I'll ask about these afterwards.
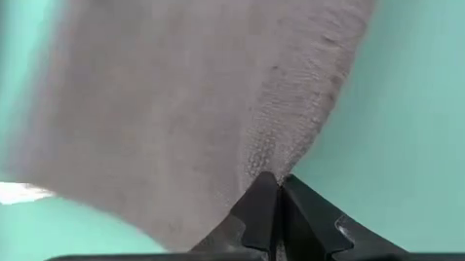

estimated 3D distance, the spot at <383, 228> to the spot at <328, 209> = 16 cm
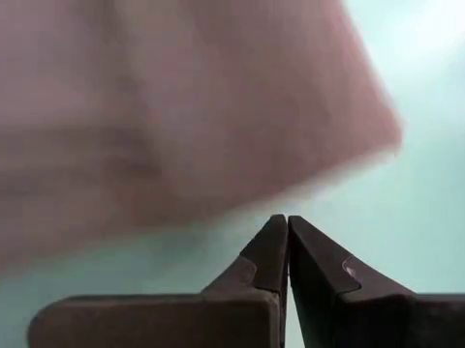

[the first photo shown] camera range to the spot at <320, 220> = 7 cm
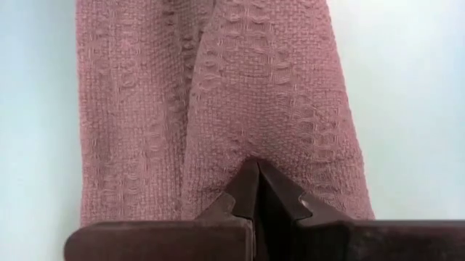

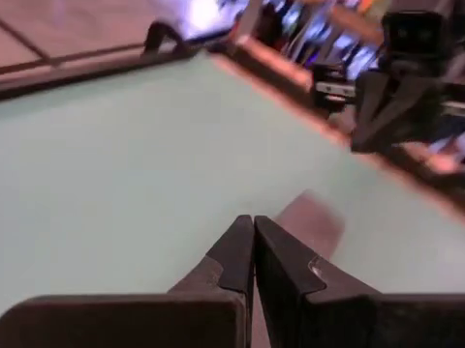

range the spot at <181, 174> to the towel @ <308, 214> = 18 cm
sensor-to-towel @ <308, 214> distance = 43 cm
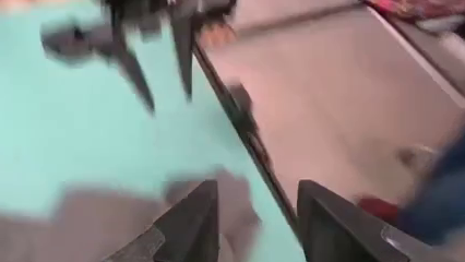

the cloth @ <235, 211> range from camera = 48 cm
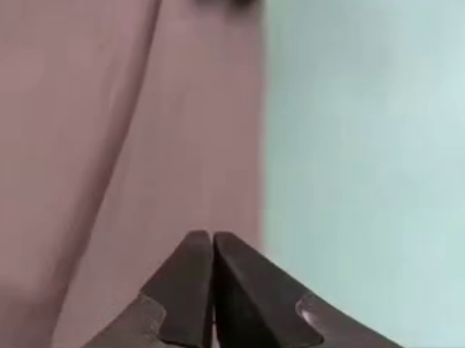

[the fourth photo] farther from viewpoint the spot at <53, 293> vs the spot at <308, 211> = The spot at <308, 211>
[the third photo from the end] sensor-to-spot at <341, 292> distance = 6 cm
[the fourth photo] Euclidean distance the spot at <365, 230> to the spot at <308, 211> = 9 cm
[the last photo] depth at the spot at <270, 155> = 28 cm
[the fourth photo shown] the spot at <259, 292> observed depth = 9 cm
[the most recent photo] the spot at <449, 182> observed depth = 33 cm
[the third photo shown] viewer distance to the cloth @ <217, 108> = 11 cm
